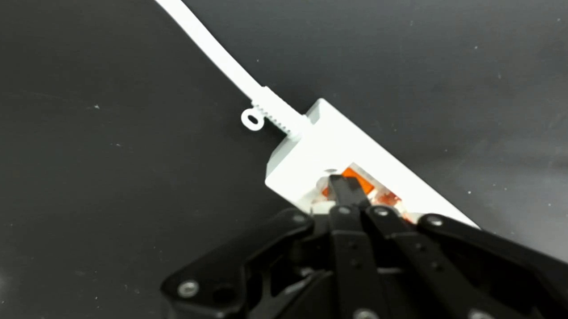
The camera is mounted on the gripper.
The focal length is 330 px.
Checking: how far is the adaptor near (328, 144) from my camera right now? Around 0.165 metres.
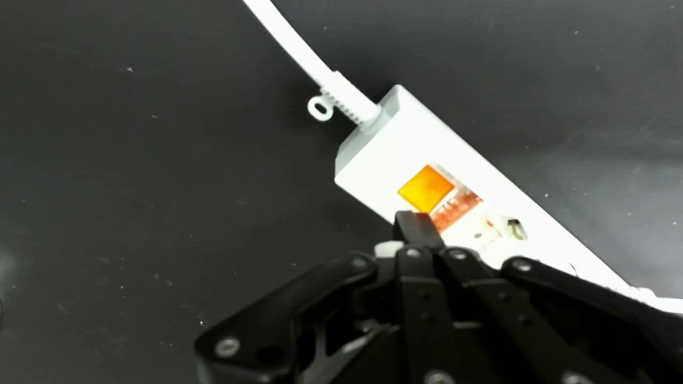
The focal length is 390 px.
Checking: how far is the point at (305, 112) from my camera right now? Around 0.212 metres.
